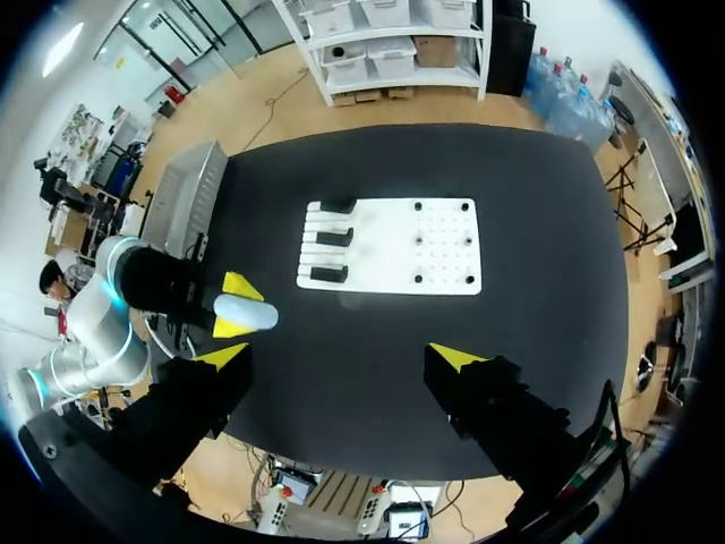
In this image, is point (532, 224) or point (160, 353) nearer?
point (532, 224)

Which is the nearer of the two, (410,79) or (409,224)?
(409,224)

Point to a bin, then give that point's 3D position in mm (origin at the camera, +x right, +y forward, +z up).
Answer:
[187,198], at (-470, 572, 192)

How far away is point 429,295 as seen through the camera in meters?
0.34

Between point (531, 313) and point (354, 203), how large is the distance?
0.34 meters

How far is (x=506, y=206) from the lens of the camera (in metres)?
0.34

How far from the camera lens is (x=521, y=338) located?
11.29 inches

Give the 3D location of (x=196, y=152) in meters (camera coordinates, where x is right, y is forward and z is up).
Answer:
(-0.425, 0.522, 0.315)

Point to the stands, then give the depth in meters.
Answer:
(330, 237), 0.379 meters

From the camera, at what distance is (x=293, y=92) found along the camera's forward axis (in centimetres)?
172.9

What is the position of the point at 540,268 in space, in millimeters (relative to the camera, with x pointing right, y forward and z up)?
(318, 300, -6)

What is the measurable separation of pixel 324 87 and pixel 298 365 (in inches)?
68.65

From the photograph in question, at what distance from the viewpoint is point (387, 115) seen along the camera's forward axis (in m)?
1.38

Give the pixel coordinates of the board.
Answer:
[392, 244]

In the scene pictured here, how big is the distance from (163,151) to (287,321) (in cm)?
338.2

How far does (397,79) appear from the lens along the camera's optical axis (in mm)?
1242

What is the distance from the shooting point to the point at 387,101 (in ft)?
4.65

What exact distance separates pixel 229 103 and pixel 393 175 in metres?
2.70

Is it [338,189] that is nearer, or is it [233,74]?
[338,189]

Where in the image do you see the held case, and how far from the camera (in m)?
(246, 315), 0.182 m

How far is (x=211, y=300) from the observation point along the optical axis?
17.78 inches
